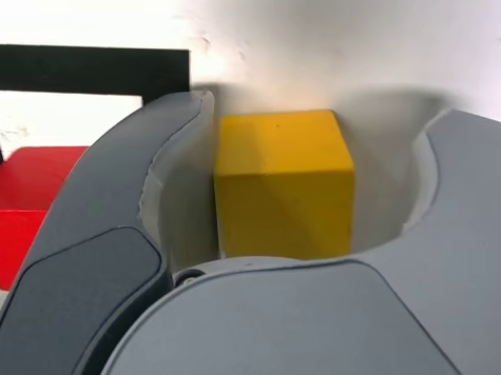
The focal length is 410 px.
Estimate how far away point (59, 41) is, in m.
0.14
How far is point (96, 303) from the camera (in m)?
0.06
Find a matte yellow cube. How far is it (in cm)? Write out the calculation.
Pixel: (285, 166)
Edge pixels: (215, 184), (353, 184)
Size in the image = 353 - 215 = 138 px
Physical size ~ 4.0 cm
Distance = focal length * physical size / size in the image = 410 * 4.0 / 138 = 11.9 cm
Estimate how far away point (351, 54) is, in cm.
13.6
